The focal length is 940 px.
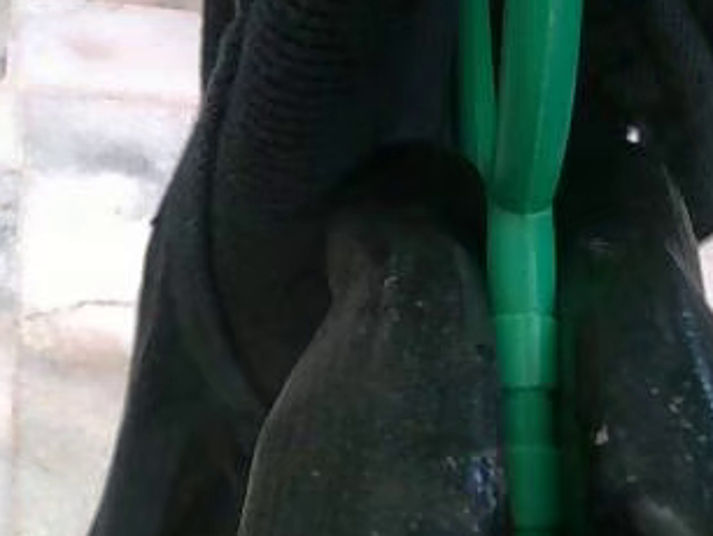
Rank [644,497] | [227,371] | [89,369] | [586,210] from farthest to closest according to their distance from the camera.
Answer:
1. [89,369]
2. [227,371]
3. [586,210]
4. [644,497]

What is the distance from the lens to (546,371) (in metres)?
0.070

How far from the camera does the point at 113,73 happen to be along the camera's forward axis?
928mm

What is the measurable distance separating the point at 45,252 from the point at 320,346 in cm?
82.5

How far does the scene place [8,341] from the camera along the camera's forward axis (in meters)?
0.816

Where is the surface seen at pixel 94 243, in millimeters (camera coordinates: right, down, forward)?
(-234, -23, 858)

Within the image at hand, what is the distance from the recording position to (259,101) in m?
0.088

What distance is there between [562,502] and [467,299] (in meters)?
0.016

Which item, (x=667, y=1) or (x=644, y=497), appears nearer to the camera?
(x=644, y=497)

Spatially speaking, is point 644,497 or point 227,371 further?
point 227,371

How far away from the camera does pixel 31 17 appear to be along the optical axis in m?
0.945

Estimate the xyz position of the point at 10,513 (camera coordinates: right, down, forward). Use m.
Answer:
(-0.265, 0.187, 0.764)

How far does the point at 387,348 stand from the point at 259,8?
0.117 ft

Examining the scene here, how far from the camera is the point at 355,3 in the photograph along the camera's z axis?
7.8 centimetres

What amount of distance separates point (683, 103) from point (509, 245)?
0.136 feet

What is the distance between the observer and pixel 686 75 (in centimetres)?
10.1

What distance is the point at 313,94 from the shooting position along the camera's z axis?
8.5cm

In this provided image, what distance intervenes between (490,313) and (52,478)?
0.766 m

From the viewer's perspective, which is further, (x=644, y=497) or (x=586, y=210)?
(x=586, y=210)

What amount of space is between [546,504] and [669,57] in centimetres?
5.5

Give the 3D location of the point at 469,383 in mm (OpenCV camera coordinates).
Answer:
(8, 8, 63)

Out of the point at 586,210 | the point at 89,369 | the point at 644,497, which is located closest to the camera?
the point at 644,497

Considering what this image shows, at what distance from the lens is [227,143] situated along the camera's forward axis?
96 mm
